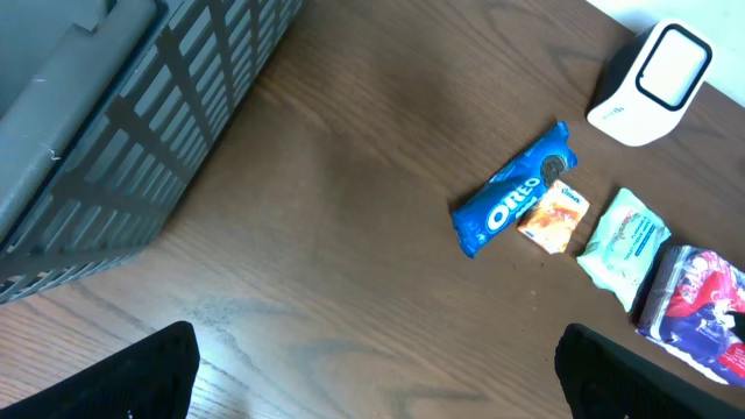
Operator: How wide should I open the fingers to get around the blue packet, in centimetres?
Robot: 5.4
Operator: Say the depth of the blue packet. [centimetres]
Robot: 41.4
